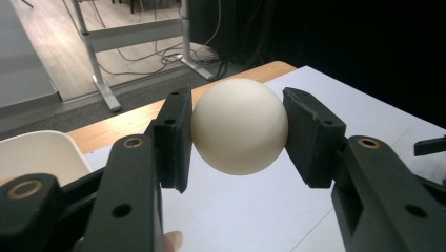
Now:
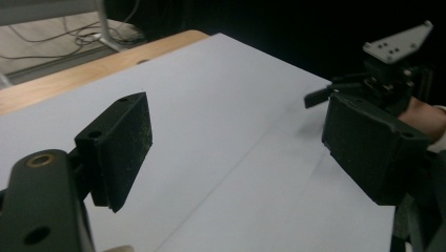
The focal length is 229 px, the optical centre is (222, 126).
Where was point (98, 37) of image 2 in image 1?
[180, 57]
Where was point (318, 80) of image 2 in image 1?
[418, 122]
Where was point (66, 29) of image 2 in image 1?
[156, 50]
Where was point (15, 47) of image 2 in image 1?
[117, 65]
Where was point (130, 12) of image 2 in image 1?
[211, 36]
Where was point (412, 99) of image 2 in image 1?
out of view
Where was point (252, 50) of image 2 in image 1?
[341, 85]
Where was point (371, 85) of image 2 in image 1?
out of view
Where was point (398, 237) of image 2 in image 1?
out of view
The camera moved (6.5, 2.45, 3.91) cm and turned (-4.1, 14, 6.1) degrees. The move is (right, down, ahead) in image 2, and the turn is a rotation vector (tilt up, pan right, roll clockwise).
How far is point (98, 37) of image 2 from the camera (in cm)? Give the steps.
Match in image 1: (180, 57)
Lens distortion: small
With the camera's turn undone = (180, 57) rotated by (4.1, -14, -6.1) degrees = (107, 40)
Shift in x = 107 - 98 = 9 px, too small to triangulate
Depth by eye ≈ 203.6 cm
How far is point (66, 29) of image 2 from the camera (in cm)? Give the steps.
Match in image 1: (156, 50)
Lens distortion: small
With the camera's turn undone = (156, 50) rotated by (4.1, -14, -6.1) degrees = (76, 33)
Shift in x = 76 - 66 = 10 px
Pixels from centre = 76 - 222 = -146 px
Depth = (focal length · move right - pixels from centre · move ahead) / shift = (229 · 6.5 - (-146) · 3.91) / 10 = (1488.5 - (-570.86)) / 10 = 2059.36 / 10 = 205.9 cm
